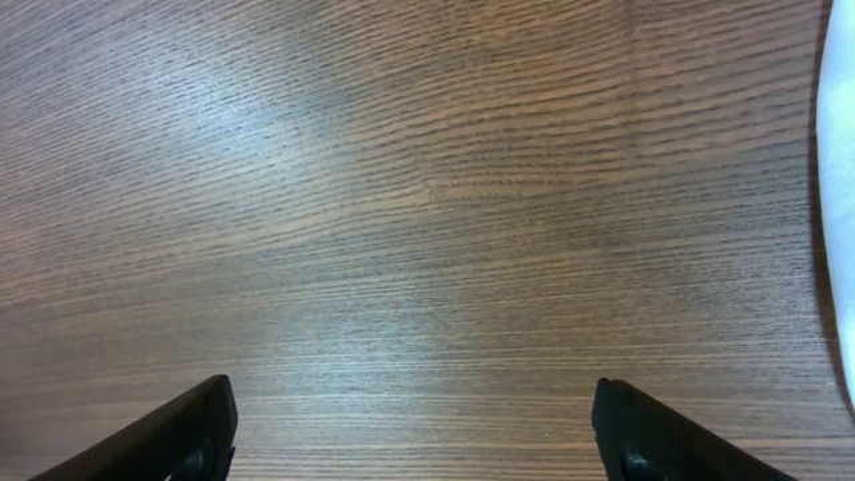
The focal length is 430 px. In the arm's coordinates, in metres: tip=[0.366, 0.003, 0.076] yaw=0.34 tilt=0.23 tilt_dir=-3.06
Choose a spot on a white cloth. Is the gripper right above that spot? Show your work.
White cloth: at (835, 104)
Where the gripper would land: (472, 249)
Gap right in the picture: about 0.105 m
Gap up in the picture: about 0.058 m
Picture right, in the arm's axes = (cos(yaw), sin(yaw)) = (cos(0.34), sin(0.34)) = (0.943, 0.333)
Picture up, in the arm's axes = (-sin(yaw), cos(yaw)) = (-0.333, 0.943)
Move = gap right * picture right + gap up * picture up = 0.105 * (0.943, 0.333) + 0.058 * (-0.333, 0.943) = (0.080, 0.090) m
Goal = tip + move = (0.366, 0.003) + (0.080, 0.090) = (0.446, 0.093) m
Length of the move = sqrt(0.080^2 + 0.090^2) = 0.120 m
Lined up (within 0.02 m)? 0.120 >= 0.02, so no
